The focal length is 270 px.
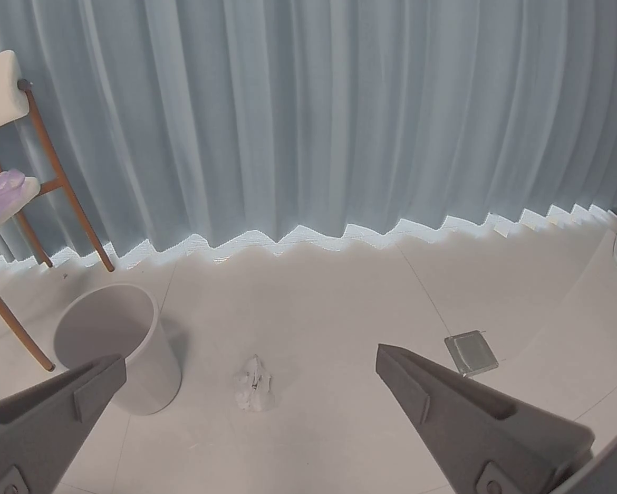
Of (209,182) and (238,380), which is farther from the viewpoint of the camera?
(209,182)

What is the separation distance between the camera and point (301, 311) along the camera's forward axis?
736mm

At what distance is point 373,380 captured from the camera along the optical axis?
0.602m

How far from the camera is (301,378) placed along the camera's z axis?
23.20 inches

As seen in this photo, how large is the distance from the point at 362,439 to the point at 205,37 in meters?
0.988

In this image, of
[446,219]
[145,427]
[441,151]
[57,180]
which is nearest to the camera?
[145,427]

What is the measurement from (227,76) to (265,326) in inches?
25.96

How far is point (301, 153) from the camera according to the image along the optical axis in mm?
799

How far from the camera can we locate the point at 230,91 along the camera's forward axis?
635 mm

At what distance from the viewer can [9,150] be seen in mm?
500

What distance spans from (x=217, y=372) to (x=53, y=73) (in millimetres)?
910

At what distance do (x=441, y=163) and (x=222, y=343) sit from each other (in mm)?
905

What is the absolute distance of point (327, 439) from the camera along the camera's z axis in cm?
49.0

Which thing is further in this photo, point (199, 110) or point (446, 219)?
point (446, 219)

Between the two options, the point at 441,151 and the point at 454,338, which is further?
the point at 441,151

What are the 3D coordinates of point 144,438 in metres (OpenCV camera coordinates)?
(-0.309, 0.398, 0.428)

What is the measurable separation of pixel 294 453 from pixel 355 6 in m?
1.023

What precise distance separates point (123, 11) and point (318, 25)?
51.0cm

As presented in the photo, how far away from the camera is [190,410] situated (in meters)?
0.497

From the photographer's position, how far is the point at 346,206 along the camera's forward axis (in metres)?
0.954

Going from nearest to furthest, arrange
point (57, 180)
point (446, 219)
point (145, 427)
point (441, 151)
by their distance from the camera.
point (145, 427), point (57, 180), point (441, 151), point (446, 219)

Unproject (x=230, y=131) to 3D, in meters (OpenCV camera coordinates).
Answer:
(-0.215, -0.331, 0.716)

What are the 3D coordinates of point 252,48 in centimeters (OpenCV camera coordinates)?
(-12.5, -50.8, 58.6)
